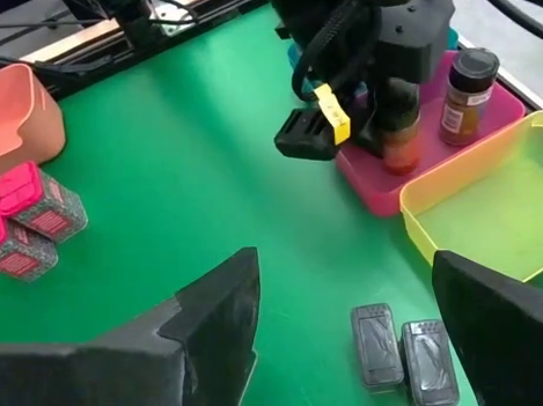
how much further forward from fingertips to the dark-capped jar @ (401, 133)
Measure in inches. ~10.3 inches
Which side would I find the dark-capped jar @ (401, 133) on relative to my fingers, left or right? Right
